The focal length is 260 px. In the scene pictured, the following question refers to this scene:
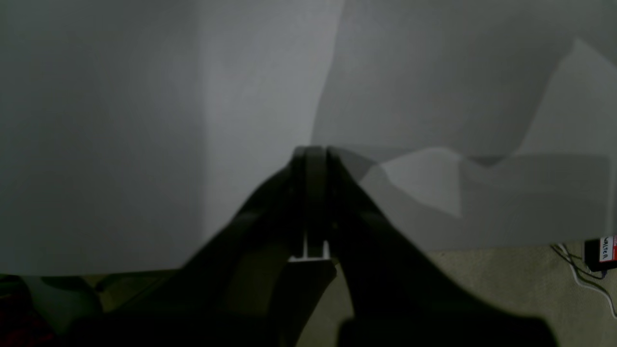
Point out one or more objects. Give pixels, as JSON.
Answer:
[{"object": "small red-and-white label", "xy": [607, 248]}]

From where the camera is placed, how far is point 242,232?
0.223ft
